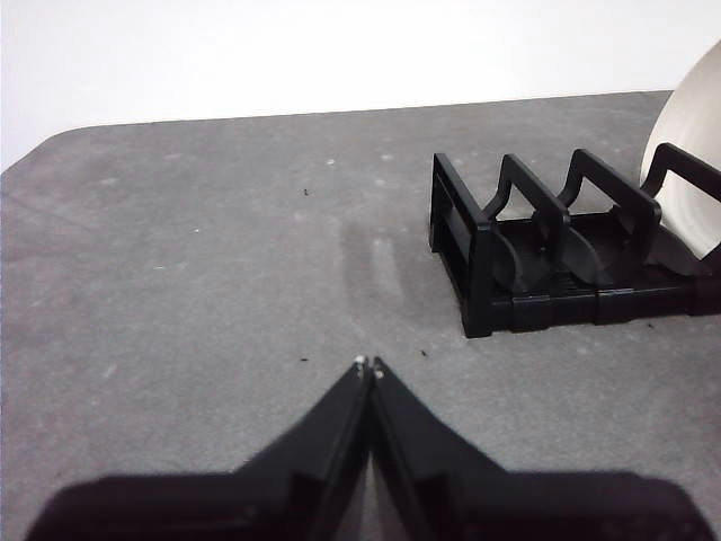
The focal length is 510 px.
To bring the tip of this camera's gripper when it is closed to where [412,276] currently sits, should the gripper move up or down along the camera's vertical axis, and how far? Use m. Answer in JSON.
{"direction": "up", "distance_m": 0.023}

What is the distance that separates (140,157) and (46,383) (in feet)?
1.29

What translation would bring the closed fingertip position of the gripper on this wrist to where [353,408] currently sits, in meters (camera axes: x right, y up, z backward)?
(-0.003, 0.000, 0.032)

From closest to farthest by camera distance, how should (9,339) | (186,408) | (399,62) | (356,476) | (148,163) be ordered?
1. (356,476)
2. (186,408)
3. (9,339)
4. (148,163)
5. (399,62)

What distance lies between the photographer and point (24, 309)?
0.37 meters

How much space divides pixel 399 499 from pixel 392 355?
0.23 m

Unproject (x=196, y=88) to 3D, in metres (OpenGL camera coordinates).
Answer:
(-0.250, 0.265, -0.745)

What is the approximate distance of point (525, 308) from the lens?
12.59 inches

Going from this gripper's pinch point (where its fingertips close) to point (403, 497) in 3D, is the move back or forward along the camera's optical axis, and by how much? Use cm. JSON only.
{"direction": "back", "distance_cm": 5.1}

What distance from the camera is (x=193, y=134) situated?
27.33 inches

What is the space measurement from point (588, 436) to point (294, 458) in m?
0.22

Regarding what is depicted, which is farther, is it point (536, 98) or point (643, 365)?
point (536, 98)

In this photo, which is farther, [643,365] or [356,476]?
[643,365]

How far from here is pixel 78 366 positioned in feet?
1.03

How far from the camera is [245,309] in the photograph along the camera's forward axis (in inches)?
14.05

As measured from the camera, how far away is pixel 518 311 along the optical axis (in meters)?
0.32

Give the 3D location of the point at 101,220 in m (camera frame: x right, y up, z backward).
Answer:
(-0.250, 0.048, -0.482)

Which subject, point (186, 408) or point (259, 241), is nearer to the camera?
point (186, 408)

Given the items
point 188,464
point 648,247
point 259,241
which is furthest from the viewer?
point 259,241

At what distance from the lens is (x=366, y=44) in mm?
737

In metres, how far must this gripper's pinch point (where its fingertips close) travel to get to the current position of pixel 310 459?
0.05

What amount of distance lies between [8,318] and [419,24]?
625mm

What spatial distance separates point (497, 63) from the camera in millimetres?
770

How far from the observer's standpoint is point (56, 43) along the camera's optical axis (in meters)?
0.69

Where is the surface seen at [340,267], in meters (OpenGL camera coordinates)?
(-0.022, 0.003, -0.400)

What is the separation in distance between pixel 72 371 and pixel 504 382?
25.6 centimetres

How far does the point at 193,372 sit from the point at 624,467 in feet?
0.78
